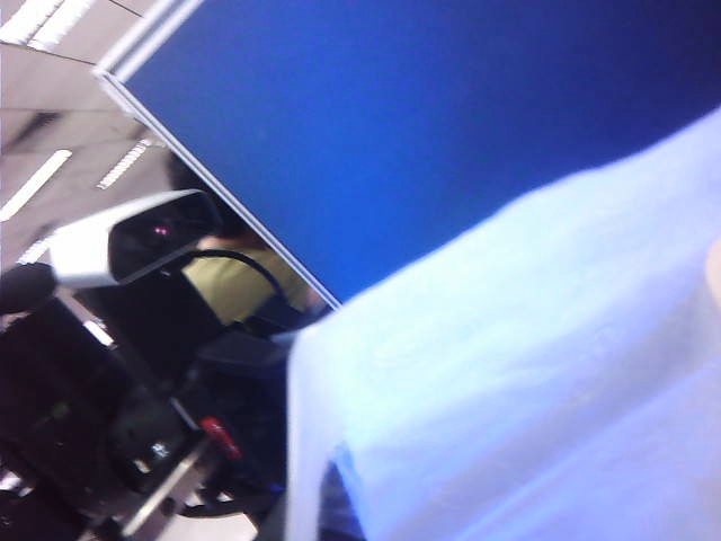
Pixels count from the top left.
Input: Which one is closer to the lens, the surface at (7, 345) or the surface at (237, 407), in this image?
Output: surface at (237, 407)
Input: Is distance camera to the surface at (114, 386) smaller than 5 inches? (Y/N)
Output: N
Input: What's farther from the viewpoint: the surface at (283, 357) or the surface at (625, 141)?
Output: surface at (625, 141)
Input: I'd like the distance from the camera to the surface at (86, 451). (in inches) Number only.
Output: 9.6
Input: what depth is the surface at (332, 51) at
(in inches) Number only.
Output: 17.8
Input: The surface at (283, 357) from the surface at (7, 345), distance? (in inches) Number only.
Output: 5.4
